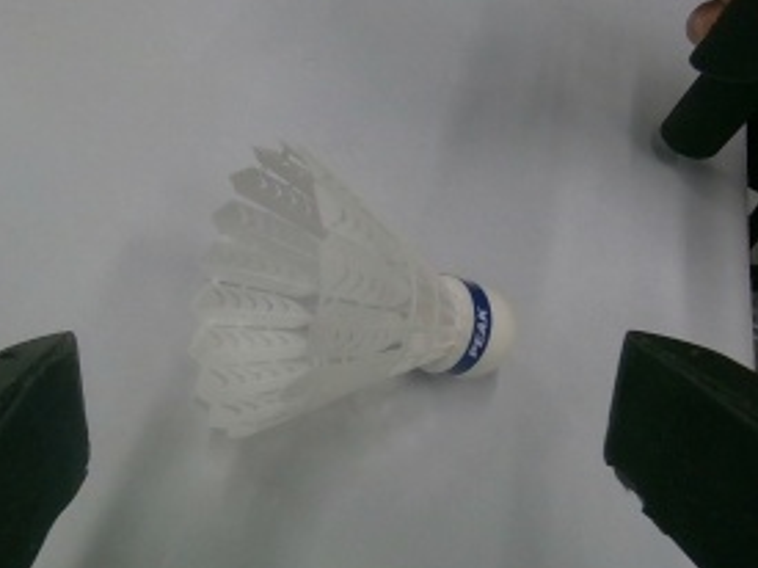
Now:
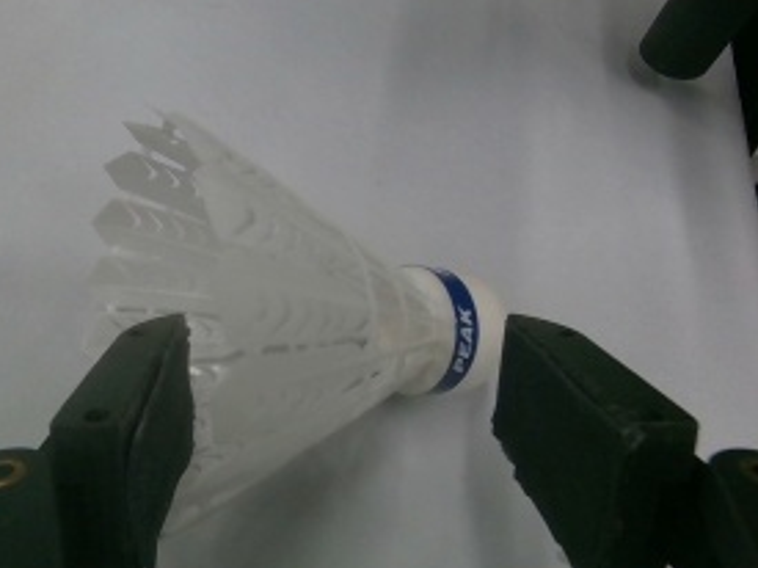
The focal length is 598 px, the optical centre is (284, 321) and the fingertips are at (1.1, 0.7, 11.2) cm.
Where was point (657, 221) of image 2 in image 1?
[659, 272]
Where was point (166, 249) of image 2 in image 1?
[263, 242]
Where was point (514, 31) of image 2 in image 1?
[556, 102]
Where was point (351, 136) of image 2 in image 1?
[411, 173]
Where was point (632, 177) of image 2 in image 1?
[642, 234]
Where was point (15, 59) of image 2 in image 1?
[157, 85]
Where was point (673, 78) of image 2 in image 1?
[688, 156]
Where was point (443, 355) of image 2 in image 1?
[462, 342]
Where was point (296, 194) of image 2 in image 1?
[363, 212]
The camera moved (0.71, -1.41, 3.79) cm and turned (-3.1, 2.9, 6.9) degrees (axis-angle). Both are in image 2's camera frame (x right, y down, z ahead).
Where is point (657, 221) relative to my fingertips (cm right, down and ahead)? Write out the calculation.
Match in image 1: (659, 272)
Lens distortion: small
Without the rotation = (659, 272) rotated by (3.1, -2.9, -6.9) degrees = (611, 199)
Parallax in x = 611 − 657 = -46 px
Pixels from centre = 611 − 284 = 327 px
Depth = (focal length × move right − pixels from centre × move ahead) ÷ parallax = (598 × 0.71 − 327 × 3.79) ÷ (-46) = (424.58 − 1239.33) ÷ (-46) = -814.75 ÷ (-46) = 17.7 cm
Right of the camera = (x − centre x) × depth ÷ focal length = (657 − 284) × 17.7 ÷ 598 = 11.0 cm
Down from the camera = (y − centre y) × depth ÷ focal length = (221 − 321) × 17.7 ÷ 598 = -3.0 cm
Offset = (right, down, depth) − fingertips = (11.0, -3.0, 17.7) − (1.1, 0.7, 11.2) = (9.9, -3.7, 6.5) cm
Between the fingers? no
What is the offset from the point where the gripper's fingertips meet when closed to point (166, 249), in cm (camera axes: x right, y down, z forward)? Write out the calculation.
Match in image 1: (263, 242)
Lens distortion: small
Without the rotation = (263, 242) rotated by (3.1, -2.9, -6.9) degrees = (221, 214)
Parallax in x = 221 − 166 = 55 px
Pixels from centre = 221 − 284 = -63 px
Depth = (focal length × move right − pixels from centre × move ahead) ÷ parallax = (598 × 0.71 − (-63) × 3.79) ÷ 55 = (424.58 − (-238.77)) ÷ 55 = 663.35 ÷ 55 = 12.1 cm
Right of the camera = (x − centre x) × depth ÷ focal length = (166 − 284) × 12.1 ÷ 598 = -2.4 cm
Down from the camera = (y − centre y) × depth ÷ focal length = (249 − 321) × 12.1 ÷ 598 = -1.5 cm
Offset = (right, down, depth) − fingertips = (-2.4, -1.5, 12.1) − (1.1, 0.7, 11.2) = (-3.5, -2.2, 0.9) cm
Between the fingers? maybe
